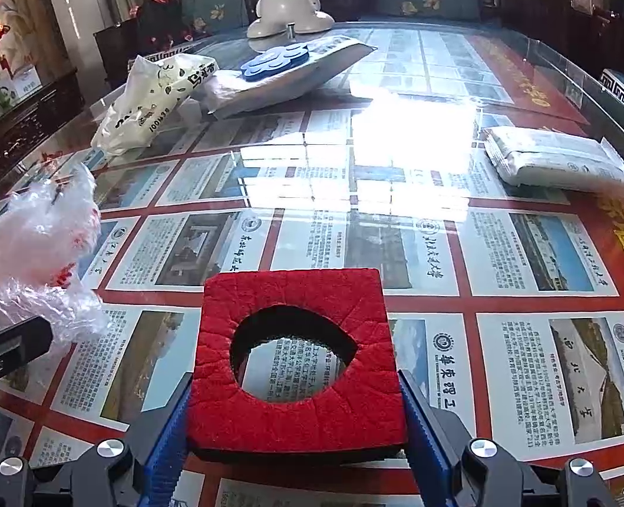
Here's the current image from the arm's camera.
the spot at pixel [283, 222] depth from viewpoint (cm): 22.2
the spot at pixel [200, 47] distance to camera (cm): 83.8
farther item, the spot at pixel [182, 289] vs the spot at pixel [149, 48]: spot at pixel [149, 48]
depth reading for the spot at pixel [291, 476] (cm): 11.5
